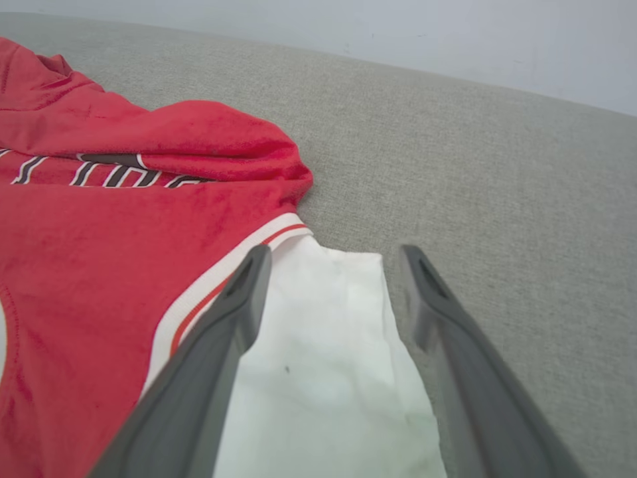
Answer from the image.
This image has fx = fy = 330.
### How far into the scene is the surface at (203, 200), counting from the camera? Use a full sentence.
Along the camera's viewing axis, the surface at (203, 200) is 18.0 cm out.

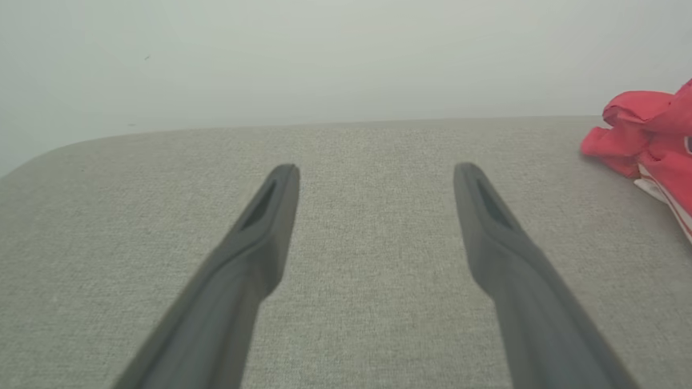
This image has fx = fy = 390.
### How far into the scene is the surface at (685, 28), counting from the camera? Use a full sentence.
Along the camera's viewing axis, the surface at (685, 28) is 52.2 cm out.

